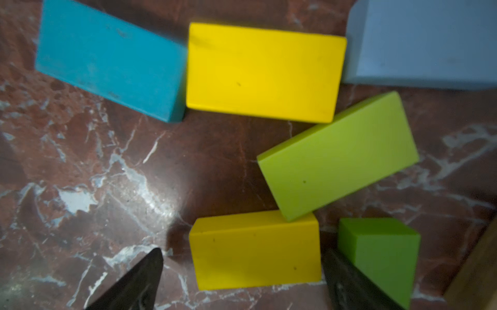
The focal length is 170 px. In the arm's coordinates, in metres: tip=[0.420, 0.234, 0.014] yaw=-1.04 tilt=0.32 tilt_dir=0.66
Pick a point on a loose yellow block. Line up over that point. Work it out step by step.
Loose yellow block: at (255, 268)
Spot straight below the gripper: (243, 255)
Error right in the image ~ 0.006 m
Error up in the image ~ 0.002 m
Image right, in the arm's axes = (cos(yaw), sin(yaw)) = (cos(-1.04), sin(-1.04)) = (0.506, -0.862)
Image up, in the arm's axes = (-sin(yaw), cos(yaw)) = (0.862, 0.506)
Move = error right * image right + error up * image up = 0.006 * (0.506, -0.862) + 0.002 * (0.862, 0.506) = (0.005, -0.004) m
New position = tip + move = (0.420, 0.234) + (0.005, -0.004) = (0.425, 0.230) m
Length of the move = sqrt(0.005**2 + (-0.004)**2) = 0.006 m
Lined up to begin with (within 0.02 m)? 0.006 < 0.02, so yes
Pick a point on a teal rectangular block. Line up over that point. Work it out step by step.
Teal rectangular block: at (107, 59)
Spot straight below the gripper: (243, 255)
Error right in the image ~ -0.055 m
Error up in the image ~ 0.090 m
Image right, in the arm's axes = (cos(yaw), sin(yaw)) = (cos(-1.04), sin(-1.04)) = (0.506, -0.862)
Image up, in the arm's axes = (-sin(yaw), cos(yaw)) = (0.862, 0.506)
Move = error right * image right + error up * image up = -0.055 * (0.506, -0.862) + 0.090 * (0.862, 0.506) = (0.050, 0.093) m
New position = tip + move = (0.420, 0.234) + (0.050, 0.093) = (0.470, 0.327) m
Length of the move = sqrt(0.050**2 + 0.093**2) = 0.106 m
Lined up to begin with (within 0.02 m)? 0.106 >= 0.02, so no
